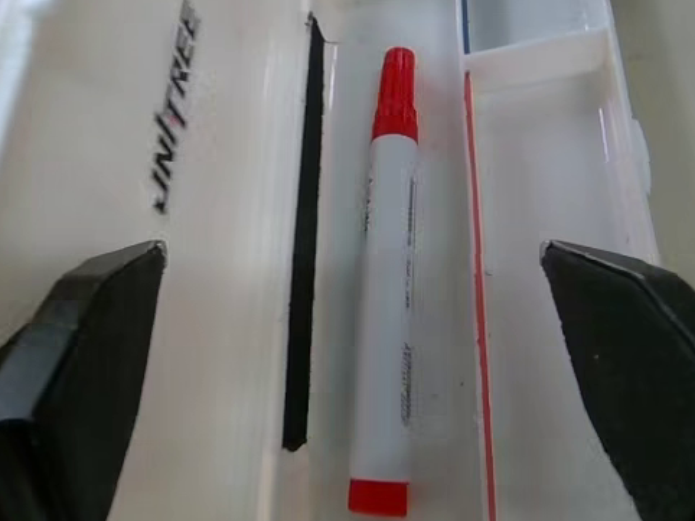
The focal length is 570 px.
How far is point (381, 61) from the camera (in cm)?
18.3
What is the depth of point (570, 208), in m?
0.14
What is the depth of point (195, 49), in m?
0.14
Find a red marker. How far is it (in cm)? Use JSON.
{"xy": [381, 443], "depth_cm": 14.0}
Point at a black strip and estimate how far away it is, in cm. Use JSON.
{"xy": [310, 169], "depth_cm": 17.4}
